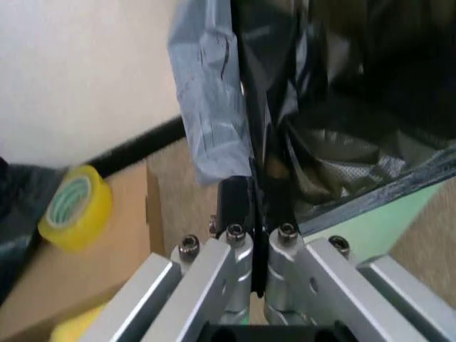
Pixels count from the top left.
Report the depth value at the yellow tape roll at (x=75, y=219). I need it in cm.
Around 38.6 cm.
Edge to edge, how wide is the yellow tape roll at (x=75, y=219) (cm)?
Around 10.5 cm across.
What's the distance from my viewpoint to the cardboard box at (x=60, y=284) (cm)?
The camera is 38.1 cm from the cardboard box at (x=60, y=284).
